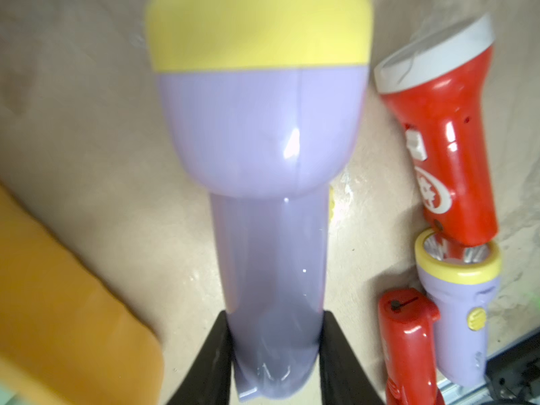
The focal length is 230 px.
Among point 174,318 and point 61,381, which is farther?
point 174,318

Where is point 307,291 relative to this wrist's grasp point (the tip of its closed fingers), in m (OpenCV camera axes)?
(0.007, -0.022, -0.025)

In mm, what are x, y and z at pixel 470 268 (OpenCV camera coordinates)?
(122, 38, 132)

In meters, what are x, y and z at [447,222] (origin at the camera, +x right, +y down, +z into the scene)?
(0.111, 0.012, 0.137)

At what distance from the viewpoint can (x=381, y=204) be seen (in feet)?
0.500

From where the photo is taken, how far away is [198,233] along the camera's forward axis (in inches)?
5.79

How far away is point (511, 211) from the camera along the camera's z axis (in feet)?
0.537

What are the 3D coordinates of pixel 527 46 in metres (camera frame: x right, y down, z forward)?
(0.156, -0.088, 0.128)

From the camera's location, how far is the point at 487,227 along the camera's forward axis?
130mm

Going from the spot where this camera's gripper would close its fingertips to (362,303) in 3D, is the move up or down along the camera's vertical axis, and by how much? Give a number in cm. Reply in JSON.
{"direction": "down", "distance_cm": 2.7}

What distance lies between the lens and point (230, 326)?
3.23 inches

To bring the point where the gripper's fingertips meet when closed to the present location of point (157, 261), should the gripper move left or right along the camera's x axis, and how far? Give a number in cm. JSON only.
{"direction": "left", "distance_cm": 7.7}

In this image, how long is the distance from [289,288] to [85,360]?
109 mm

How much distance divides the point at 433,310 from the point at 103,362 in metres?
0.206

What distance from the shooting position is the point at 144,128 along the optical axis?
126 millimetres

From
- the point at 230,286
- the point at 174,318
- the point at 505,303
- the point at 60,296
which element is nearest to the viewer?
the point at 230,286

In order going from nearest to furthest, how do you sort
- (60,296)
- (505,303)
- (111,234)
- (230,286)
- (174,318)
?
(230,286) → (60,296) → (111,234) → (174,318) → (505,303)

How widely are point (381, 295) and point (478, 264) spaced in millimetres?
68

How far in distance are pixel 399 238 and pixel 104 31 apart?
0.681 feet

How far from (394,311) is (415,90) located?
144 mm

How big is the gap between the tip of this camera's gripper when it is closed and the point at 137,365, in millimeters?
97

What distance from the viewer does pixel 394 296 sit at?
17.4 cm

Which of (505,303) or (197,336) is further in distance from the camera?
(505,303)

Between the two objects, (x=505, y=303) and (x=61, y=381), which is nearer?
(x=61, y=381)

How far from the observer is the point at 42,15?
0.351 feet

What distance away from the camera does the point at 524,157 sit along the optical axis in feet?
0.494

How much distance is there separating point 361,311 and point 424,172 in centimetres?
11.3
